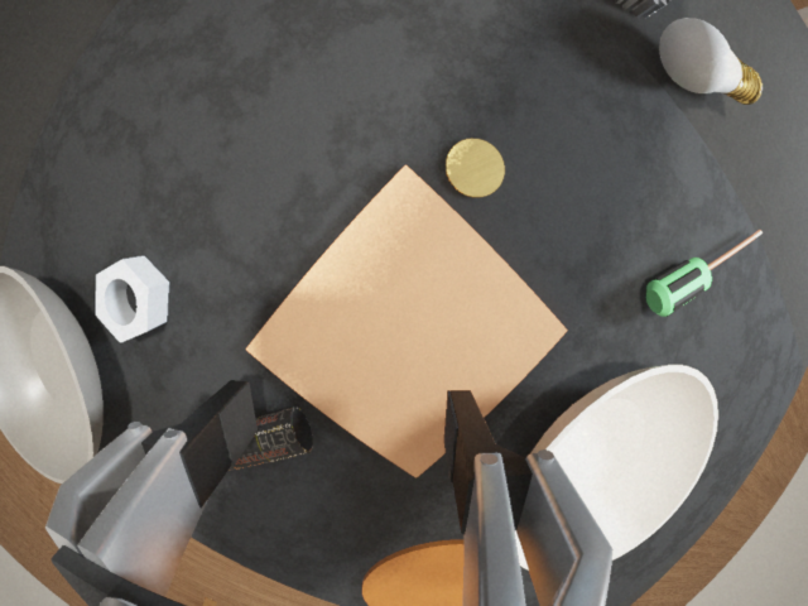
Q: The bowl @ column 46, row 379, relative to the gripper: left side or right side?
A: Left
Q: The screwdriver @ column 684, row 282, relative to the gripper: left side or right side?
A: Right
Q: The tile @ column 405, row 325, relative to the gripper: left side or right side?
A: Right
Q: The bowl @ column 635, row 448, relative to the gripper: left side or right side?
A: Right
Q: The battery @ column 278, row 438, relative to the gripper: left side or right side?
A: Left
